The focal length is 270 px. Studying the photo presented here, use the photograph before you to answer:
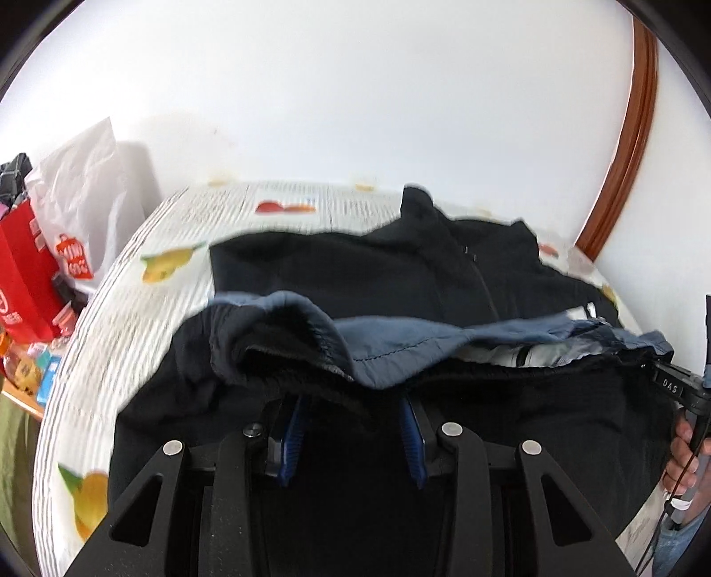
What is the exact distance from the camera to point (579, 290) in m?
0.31

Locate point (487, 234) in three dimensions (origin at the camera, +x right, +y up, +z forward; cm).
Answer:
(21.4, 11.5, 38.0)

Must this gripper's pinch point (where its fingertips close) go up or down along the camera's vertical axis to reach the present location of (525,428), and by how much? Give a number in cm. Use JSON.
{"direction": "down", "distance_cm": 5.8}

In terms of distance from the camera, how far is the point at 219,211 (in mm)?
319

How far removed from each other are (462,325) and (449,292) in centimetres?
4.5

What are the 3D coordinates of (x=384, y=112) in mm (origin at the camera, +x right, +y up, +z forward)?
(51, 304, 344)

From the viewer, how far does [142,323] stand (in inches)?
7.28

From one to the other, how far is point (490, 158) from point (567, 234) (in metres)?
0.36

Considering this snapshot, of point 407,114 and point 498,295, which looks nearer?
point 498,295

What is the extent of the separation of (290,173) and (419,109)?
0.24 meters

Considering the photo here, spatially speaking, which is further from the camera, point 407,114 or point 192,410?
point 407,114

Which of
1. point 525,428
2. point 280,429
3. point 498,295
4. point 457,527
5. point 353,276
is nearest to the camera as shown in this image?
point 457,527

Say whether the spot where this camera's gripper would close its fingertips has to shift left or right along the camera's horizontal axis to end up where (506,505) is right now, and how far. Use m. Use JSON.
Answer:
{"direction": "right", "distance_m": 0.046}

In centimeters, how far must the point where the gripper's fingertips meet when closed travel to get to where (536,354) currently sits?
11.3

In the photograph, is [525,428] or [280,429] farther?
[525,428]

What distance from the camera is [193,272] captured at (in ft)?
0.77

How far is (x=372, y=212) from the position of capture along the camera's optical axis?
0.38 metres

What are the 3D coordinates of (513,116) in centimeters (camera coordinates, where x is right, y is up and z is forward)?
(29.7, 34.9, 33.9)

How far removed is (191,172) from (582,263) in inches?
31.95

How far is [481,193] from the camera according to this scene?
1.503 feet

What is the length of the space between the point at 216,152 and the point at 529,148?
0.57 m

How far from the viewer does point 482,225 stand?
38.8cm

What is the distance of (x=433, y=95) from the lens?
0.32 m

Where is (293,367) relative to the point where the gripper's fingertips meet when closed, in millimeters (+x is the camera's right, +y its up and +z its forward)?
(-21, 12, -31)

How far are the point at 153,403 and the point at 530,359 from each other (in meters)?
0.23

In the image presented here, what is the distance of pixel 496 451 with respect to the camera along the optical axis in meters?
0.07

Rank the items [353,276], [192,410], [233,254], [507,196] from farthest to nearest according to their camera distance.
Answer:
[507,196]
[353,276]
[233,254]
[192,410]
